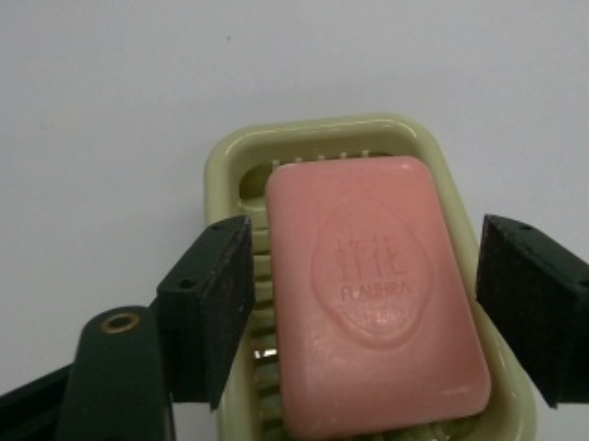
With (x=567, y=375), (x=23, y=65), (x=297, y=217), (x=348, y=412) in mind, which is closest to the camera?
(x=567, y=375)

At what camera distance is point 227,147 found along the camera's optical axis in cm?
14.0

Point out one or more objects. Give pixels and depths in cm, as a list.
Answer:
- pale yellow-green plastic soap dish (230, 157): 13.9 cm

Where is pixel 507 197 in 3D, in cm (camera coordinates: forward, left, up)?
(16.6, -9.2, 1.0)

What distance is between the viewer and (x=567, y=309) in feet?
0.211

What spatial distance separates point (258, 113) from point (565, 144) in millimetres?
146

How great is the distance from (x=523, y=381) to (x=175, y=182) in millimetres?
144

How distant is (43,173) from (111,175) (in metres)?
0.028

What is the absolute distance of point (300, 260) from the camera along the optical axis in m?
0.106

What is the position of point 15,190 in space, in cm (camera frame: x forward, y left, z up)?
(17.2, 11.4, 1.2)

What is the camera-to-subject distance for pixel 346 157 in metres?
0.153

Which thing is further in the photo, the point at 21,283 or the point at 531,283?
the point at 21,283

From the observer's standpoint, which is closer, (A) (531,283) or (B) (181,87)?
(A) (531,283)

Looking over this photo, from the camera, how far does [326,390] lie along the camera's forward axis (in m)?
0.091

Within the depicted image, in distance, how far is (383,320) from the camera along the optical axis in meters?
0.097

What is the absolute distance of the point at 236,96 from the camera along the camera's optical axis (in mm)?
194

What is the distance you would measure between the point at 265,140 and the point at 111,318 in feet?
0.294

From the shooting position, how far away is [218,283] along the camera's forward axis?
2.91 inches
